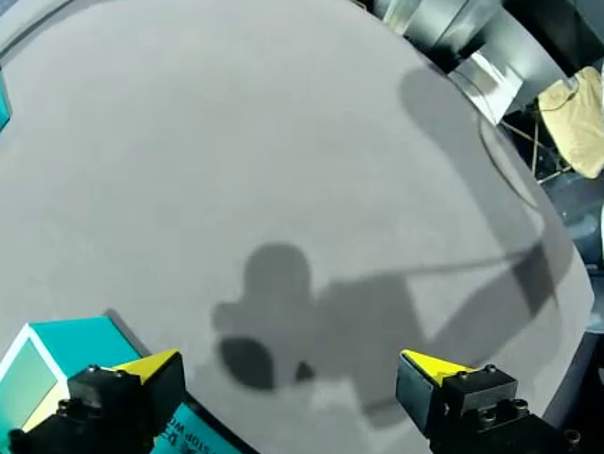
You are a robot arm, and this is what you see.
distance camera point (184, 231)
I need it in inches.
Depth: 12.3 in.

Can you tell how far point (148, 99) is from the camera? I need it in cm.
34.0 cm, roughly.

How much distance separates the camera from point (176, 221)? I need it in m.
The depth is 0.312 m.

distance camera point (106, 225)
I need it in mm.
Maybe 298 mm.

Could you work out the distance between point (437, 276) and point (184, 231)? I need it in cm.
They're about 30.7 cm apart.

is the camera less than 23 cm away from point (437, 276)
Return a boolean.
false

